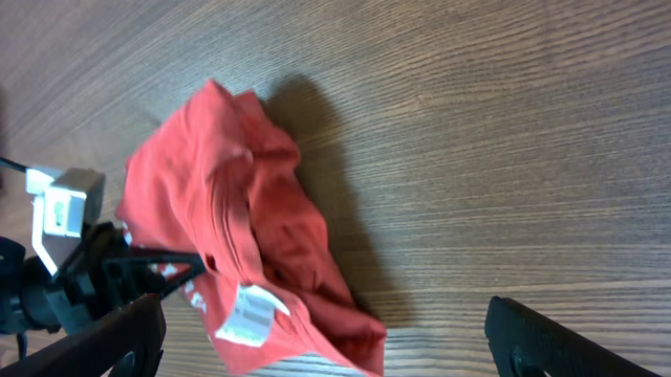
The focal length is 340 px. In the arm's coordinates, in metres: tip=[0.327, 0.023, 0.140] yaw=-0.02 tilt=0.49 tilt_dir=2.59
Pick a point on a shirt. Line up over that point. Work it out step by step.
Shirt: at (242, 241)
Spot straight below the gripper: (426, 201)
Error right in the picture ≈ -0.108 m
Error up in the picture ≈ -0.025 m
Picture right, in the arm's axes = (cos(yaw), sin(yaw)) = (cos(-0.02), sin(-0.02)) = (1.000, -0.020)
Picture up, in the arm's axes = (-sin(yaw), cos(yaw)) = (0.020, 1.000)
Move = error right × picture right + error up × picture up = -0.108 × (1.000, -0.020) + (-0.025) × (0.020, 1.000) = (-0.108, -0.023) m
New position = tip + move = (0.327, 0.023) + (-0.108, -0.023) = (0.219, 0.000) m
Distance to move = √((-0.108)² + (-0.023)²) = 0.110 m
Lined up already (within 0.02 m)? 0.110 ≥ 0.02, so no
